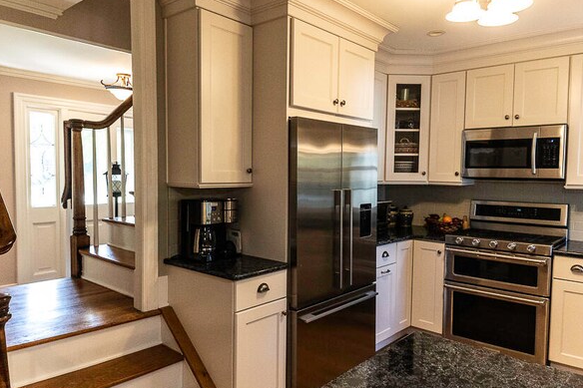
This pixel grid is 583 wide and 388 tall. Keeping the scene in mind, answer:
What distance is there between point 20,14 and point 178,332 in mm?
2407

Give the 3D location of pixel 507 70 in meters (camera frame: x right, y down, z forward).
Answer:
(1.82, -1.04, 3.45)

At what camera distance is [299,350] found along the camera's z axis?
2460 mm

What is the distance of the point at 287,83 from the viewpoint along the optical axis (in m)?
2.45

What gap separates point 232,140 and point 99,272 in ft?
5.21

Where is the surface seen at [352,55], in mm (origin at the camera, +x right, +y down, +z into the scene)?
(438, -989, 2930)

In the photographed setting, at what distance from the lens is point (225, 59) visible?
2.48 meters

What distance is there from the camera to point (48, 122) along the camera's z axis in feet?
16.8

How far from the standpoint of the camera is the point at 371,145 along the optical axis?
303 centimetres

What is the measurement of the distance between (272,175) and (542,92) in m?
2.37

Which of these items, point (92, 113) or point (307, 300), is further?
point (92, 113)

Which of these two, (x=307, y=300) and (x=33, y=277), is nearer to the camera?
(x=307, y=300)

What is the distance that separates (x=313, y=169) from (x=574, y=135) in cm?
217

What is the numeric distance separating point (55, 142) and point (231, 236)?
367 cm

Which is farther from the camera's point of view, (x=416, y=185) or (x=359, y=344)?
(x=416, y=185)

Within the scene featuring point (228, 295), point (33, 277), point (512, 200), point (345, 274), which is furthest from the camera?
point (33, 277)

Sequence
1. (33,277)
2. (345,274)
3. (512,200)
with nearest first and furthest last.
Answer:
(345,274), (512,200), (33,277)

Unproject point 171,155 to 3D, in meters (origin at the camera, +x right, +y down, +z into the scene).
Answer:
(-0.75, -0.24, 2.55)

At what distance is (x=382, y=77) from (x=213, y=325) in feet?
8.71

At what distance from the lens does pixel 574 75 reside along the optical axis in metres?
3.14

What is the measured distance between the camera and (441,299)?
3494 mm

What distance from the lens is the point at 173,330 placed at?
2.48 meters

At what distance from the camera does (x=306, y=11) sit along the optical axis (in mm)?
2517
